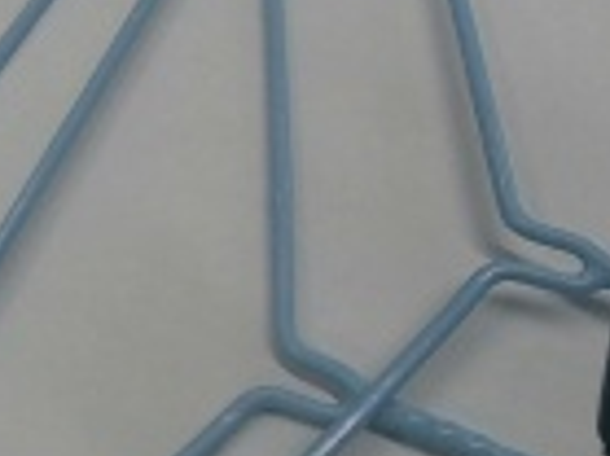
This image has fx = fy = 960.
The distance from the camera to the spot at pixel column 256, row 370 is 7.5 in.
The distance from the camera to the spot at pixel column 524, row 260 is 8.0 in.
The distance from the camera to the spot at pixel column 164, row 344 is 7.6 in.
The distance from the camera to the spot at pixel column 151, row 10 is 9.8 in.
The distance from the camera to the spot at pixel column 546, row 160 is 8.6 in.
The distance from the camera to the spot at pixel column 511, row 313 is 7.7 in.
